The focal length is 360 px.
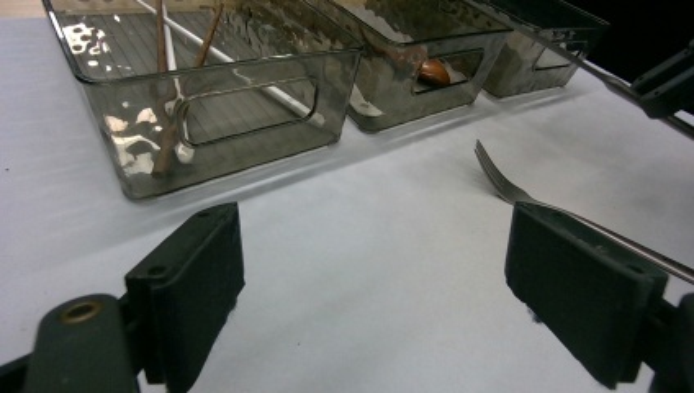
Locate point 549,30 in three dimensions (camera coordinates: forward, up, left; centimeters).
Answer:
(33.5, 15.8, -19.2)

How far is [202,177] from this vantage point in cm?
21.4

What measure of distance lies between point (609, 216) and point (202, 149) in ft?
1.001

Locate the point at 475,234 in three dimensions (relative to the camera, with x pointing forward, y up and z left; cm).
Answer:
(23.7, -2.5, -8.6)

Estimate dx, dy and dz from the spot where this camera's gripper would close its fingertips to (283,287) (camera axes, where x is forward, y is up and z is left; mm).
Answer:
(70, -39, 42)

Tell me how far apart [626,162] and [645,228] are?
0.096m

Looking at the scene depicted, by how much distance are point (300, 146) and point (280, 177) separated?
28 mm

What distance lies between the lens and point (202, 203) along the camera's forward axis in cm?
20.9

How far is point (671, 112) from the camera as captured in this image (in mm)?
252

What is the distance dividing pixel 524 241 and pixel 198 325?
0.078 meters

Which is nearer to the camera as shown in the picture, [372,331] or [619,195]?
[372,331]

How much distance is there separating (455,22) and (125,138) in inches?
12.80

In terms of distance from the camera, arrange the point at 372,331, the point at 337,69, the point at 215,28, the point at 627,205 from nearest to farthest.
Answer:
the point at 372,331 < the point at 337,69 < the point at 627,205 < the point at 215,28

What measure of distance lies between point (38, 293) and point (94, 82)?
0.097 meters

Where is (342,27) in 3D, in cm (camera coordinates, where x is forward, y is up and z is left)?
(23.7, 11.4, 0.3)

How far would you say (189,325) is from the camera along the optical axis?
66 millimetres

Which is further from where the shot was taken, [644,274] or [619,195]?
[619,195]

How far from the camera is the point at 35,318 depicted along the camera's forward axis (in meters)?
0.150

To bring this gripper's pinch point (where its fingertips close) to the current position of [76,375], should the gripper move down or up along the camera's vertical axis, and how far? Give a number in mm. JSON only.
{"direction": "down", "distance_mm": 16}

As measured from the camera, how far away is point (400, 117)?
0.294m

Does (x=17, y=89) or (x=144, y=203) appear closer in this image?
(x=144, y=203)

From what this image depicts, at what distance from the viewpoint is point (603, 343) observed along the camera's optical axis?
6.9 centimetres

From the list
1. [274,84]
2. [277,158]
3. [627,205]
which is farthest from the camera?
[627,205]

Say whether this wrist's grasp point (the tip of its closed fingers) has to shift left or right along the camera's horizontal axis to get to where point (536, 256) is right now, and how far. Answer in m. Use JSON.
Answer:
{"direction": "right", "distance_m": 0.036}

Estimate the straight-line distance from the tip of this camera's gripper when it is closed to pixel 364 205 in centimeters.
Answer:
12.2

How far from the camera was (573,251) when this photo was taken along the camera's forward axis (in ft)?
0.243

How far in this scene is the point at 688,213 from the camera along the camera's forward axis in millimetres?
307
